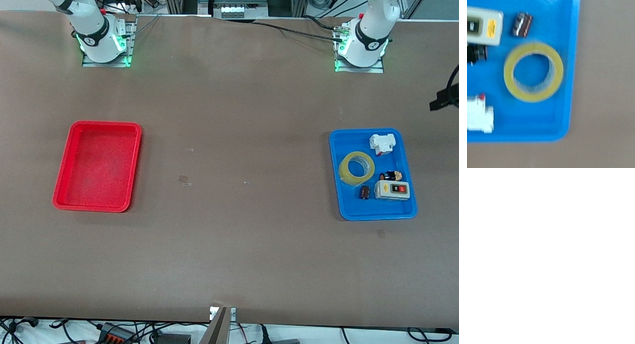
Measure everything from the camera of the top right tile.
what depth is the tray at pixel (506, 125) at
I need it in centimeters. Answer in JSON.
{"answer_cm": 57.4}
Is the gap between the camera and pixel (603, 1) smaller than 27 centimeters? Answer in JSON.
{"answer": false}
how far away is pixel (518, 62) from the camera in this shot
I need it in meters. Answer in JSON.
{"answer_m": 0.554}
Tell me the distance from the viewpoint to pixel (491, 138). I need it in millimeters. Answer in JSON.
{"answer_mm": 548}
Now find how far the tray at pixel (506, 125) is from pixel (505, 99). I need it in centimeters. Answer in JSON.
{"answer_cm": 5.5}
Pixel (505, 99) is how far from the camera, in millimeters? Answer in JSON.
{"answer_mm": 568}
